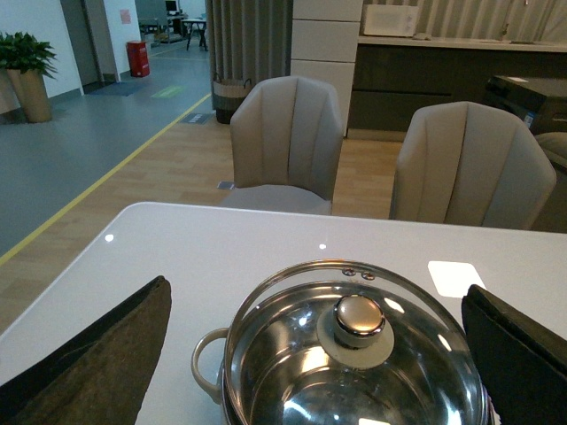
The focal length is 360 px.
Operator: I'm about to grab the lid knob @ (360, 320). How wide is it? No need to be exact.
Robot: 0.04 m
